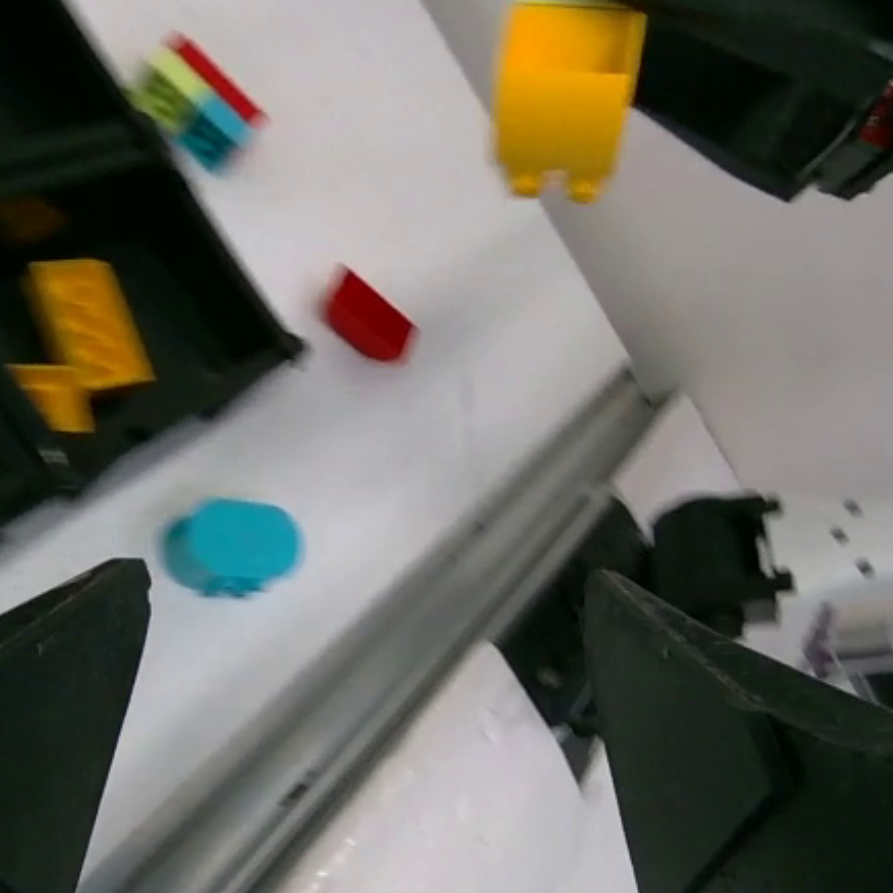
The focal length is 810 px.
The red lego near (368, 315) doesn't move. Which way, right or left, does the cyan round lego near (229, 546) need to travel in the image to reach it?
A. right
B. left
=> A. right
Considering the gripper fingers open to 8 cm, is the cyan round lego near (229, 546) too wide to fit between them?
A. Yes
B. No
=> B. No
Toward the red lego near (368, 315) in the image: is the cyan round lego near (229, 546) moved up or down?
A. up
B. down
=> A. up
Is the red lego near (368, 315) too wide relative to a 2 cm gripper opening?
A. No
B. Yes
=> B. Yes
